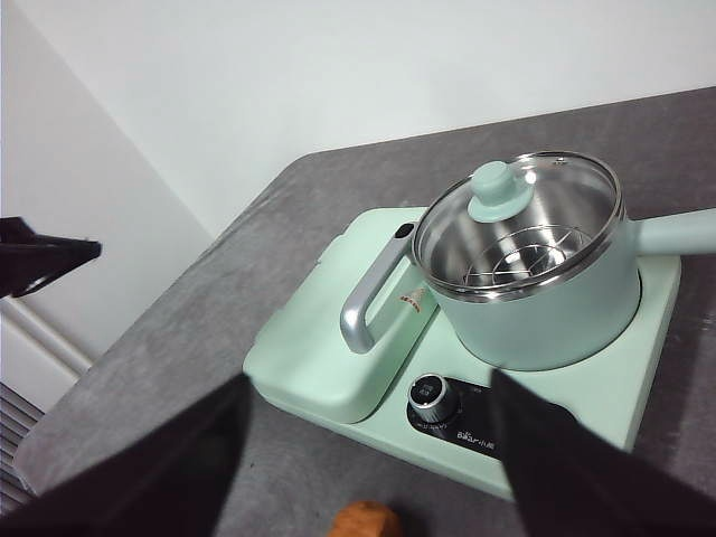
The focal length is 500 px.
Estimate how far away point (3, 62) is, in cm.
123.7
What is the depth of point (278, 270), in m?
0.80
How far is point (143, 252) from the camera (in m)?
1.55
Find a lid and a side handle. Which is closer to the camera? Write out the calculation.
Lid: pixel (526, 223), depth ≈ 37.3 cm
Side handle: pixel (354, 329), depth ≈ 42.6 cm
Compare the depths: 37.3 < 42.6
Answer: lid
